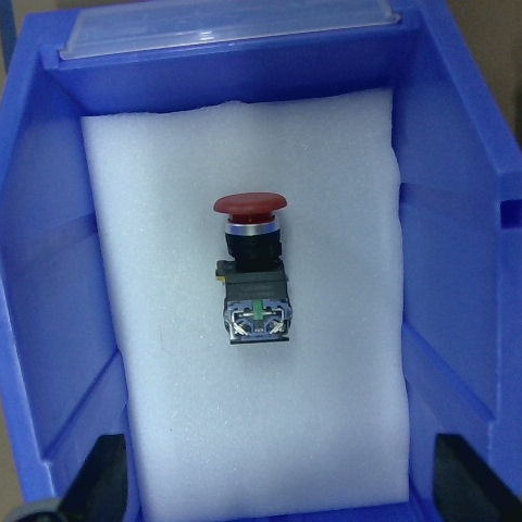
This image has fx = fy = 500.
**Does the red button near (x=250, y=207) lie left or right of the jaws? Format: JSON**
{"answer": "left"}

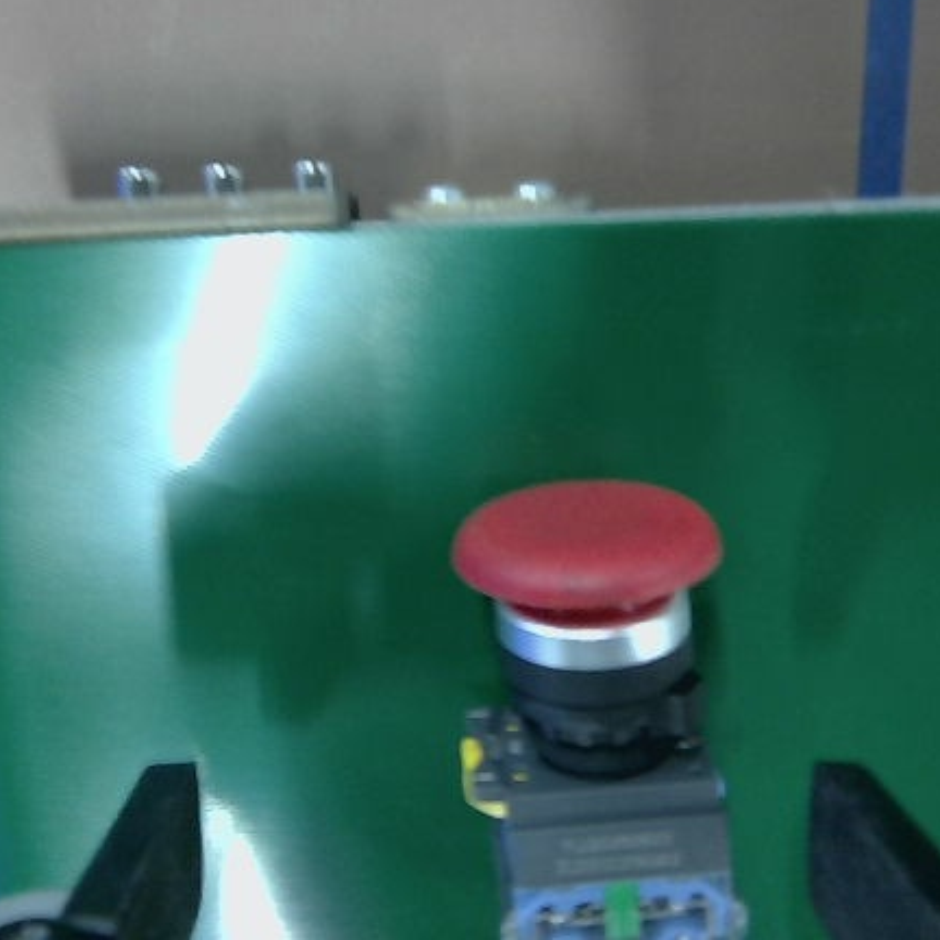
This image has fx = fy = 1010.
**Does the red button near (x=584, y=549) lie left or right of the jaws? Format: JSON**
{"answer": "right"}

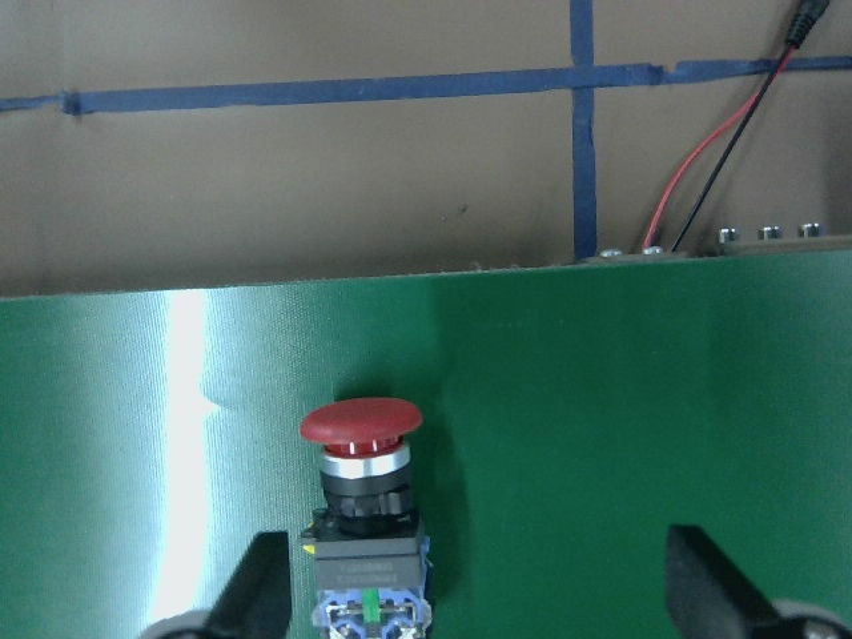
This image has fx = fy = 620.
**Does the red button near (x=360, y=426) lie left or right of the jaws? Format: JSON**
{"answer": "left"}

